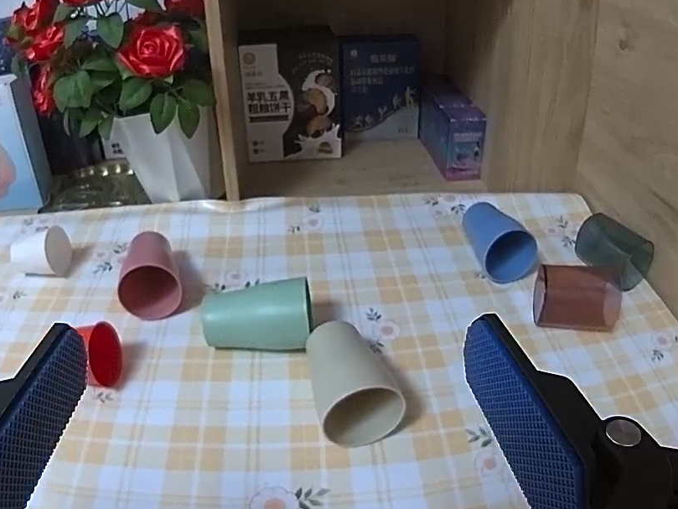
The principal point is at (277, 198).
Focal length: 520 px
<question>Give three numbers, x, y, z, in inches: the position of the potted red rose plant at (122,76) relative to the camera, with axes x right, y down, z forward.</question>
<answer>[-7.4, -5.9, 24.9]</answer>
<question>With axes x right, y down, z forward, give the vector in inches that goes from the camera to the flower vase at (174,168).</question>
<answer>[-5.5, -1.5, 29.4]</answer>
